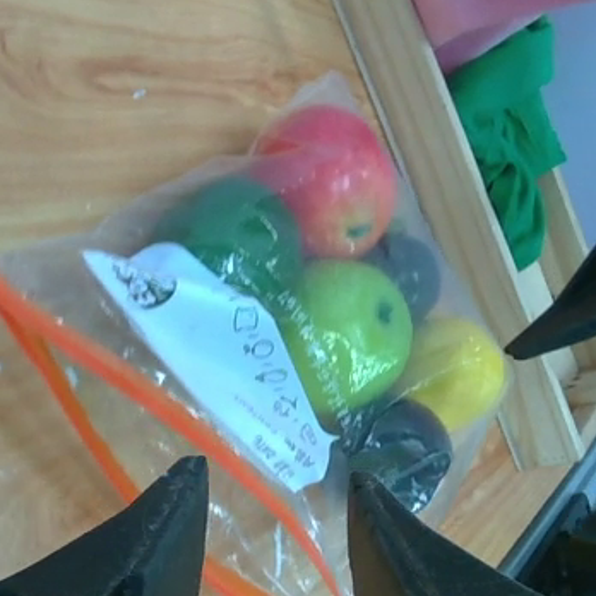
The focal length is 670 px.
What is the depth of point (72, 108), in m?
0.303
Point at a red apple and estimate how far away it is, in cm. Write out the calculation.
Pixel: (326, 163)
Edges: (288, 116), (376, 242)
Size in pixels = sqrt((376 - 288)^2 + (242 - 116)^2) = 154 px
Actual size ≈ 7.8 cm
Distance from the camera = focal length * actual size / size in pixels = 670 * 7.8 / 154 = 33.9 cm
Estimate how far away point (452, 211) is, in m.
0.514
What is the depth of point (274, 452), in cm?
27.9
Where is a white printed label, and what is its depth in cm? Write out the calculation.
Pixel: (211, 334)
Edges: (141, 251), (326, 467)
Size in pixels = sqrt((326 - 141)^2 + (467 - 251)^2) = 284 px
Actual size ≈ 12.1 cm
Distance from the camera = focal length * actual size / size in pixels = 670 * 12.1 / 284 = 28.5 cm
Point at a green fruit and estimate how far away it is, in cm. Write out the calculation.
Pixel: (345, 326)
Edges: (313, 263), (379, 394)
Size in pixels = sqrt((379 - 313)^2 + (394 - 263)^2) = 147 px
Actual size ≈ 7.0 cm
Distance from the camera = focal length * actual size / size in pixels = 670 * 7.0 / 147 = 31.9 cm
